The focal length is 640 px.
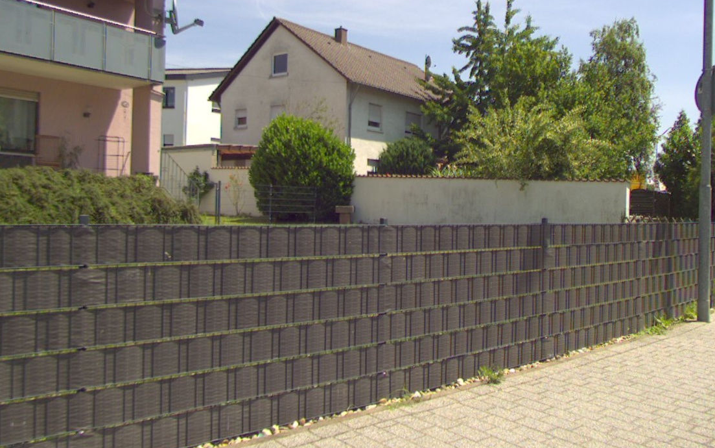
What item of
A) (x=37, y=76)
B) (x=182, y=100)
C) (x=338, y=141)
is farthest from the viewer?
(x=182, y=100)

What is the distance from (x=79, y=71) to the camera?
51.0 feet

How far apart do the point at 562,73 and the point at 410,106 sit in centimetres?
1021

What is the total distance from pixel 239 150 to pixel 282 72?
20.9 ft

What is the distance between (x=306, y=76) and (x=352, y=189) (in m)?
11.9

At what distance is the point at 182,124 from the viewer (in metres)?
43.1

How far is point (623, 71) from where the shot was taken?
33097mm

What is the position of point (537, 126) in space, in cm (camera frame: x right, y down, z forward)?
(524, -271, 1850)

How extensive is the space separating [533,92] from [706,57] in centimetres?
2027

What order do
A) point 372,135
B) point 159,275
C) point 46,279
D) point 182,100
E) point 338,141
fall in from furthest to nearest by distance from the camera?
point 182,100, point 372,135, point 338,141, point 159,275, point 46,279

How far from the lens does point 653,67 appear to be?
111 ft

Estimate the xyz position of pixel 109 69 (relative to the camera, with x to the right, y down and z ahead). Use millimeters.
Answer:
(-5933, -3555, 15475)

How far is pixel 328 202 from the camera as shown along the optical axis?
74.2ft

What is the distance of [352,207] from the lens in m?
22.2

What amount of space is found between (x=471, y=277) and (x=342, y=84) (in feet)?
89.0

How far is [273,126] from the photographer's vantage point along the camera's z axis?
76.1ft

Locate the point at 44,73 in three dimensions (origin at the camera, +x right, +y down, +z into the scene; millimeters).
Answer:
(-7605, -3540, 15785)

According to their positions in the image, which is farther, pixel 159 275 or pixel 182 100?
pixel 182 100

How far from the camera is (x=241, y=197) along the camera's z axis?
88.0 ft

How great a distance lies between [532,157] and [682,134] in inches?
505

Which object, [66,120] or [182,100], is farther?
[182,100]

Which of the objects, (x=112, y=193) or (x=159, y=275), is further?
(x=112, y=193)

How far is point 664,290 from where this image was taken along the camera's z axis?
8063mm
